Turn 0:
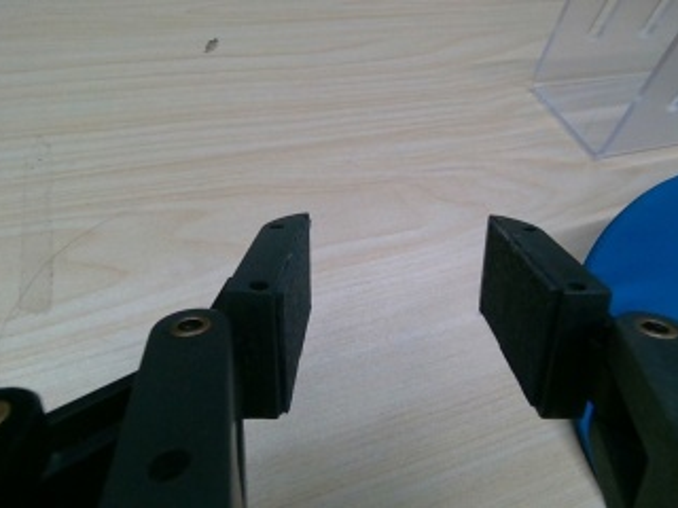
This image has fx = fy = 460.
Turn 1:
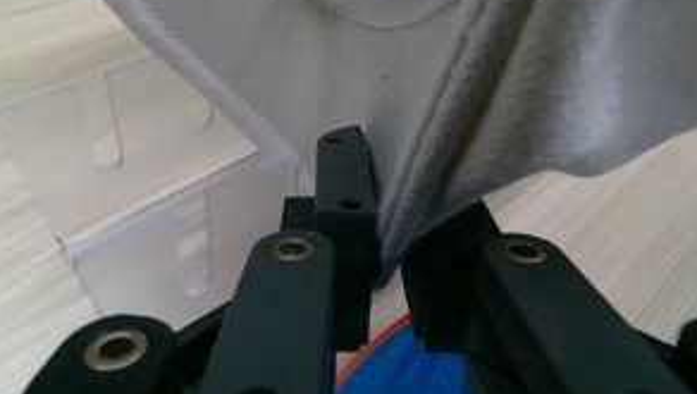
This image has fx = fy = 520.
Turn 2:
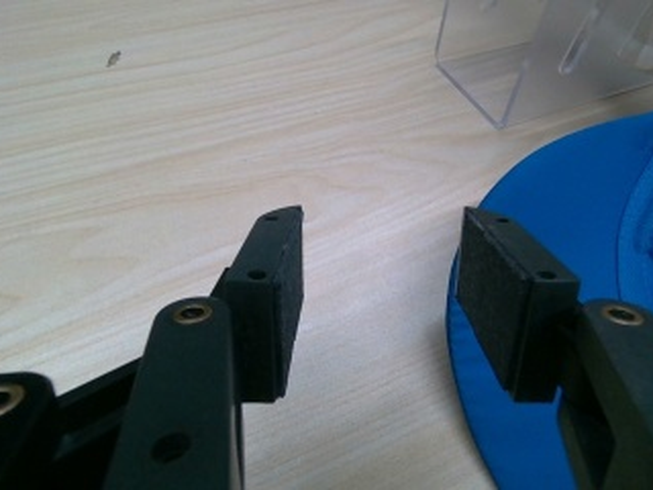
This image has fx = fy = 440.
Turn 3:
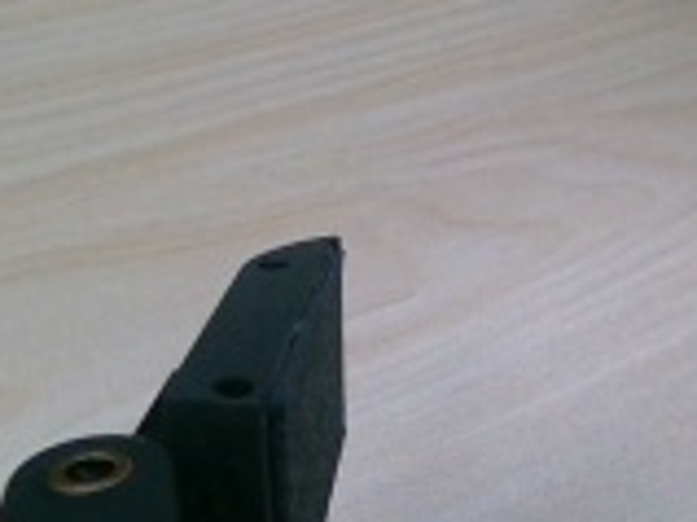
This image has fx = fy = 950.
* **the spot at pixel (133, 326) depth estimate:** 7.1 in
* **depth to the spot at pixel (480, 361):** 6.7 in
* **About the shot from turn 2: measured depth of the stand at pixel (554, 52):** 7.5 in
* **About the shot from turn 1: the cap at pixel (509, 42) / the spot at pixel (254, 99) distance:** 4.2 in
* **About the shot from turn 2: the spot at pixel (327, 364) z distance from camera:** 5.9 in
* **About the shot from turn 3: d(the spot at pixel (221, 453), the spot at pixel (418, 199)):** 4.9 in
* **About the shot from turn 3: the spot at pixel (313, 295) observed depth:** 3.8 in
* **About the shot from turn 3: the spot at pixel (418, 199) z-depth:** 7.8 in
